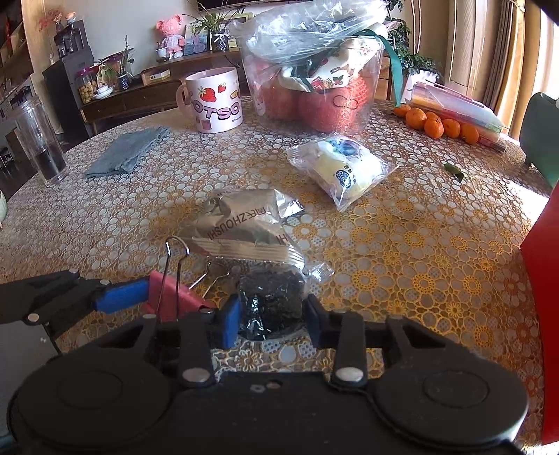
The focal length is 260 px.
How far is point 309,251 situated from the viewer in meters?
0.21

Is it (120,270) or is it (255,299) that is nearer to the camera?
(255,299)

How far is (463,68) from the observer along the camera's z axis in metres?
0.96

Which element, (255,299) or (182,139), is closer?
(255,299)

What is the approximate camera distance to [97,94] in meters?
1.60

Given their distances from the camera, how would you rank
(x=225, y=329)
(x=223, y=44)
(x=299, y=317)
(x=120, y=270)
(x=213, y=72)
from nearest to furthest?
(x=225, y=329)
(x=299, y=317)
(x=120, y=270)
(x=213, y=72)
(x=223, y=44)

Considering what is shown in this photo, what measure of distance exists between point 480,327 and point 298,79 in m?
0.33

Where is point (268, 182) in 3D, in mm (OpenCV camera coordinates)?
(-6, -60, 274)

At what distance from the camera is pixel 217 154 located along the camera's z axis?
330 mm

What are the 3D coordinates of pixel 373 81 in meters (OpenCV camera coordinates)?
(0.145, -0.230, 0.310)

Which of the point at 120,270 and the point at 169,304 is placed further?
the point at 120,270

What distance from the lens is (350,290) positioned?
0.18 meters

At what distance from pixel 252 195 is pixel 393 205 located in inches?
5.84

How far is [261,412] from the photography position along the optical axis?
46 millimetres

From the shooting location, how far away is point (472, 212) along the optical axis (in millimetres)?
222

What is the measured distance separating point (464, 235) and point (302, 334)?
0.599ft

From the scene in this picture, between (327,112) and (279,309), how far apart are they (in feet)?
0.93

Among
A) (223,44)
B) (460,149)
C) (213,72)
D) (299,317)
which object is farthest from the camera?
(223,44)

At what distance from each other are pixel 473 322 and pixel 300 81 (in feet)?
1.05

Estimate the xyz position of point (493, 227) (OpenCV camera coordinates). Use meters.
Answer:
(0.235, -0.013, 0.205)

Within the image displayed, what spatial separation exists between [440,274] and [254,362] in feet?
0.51

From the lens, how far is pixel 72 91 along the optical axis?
1541 mm

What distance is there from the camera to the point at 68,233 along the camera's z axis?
0.25m
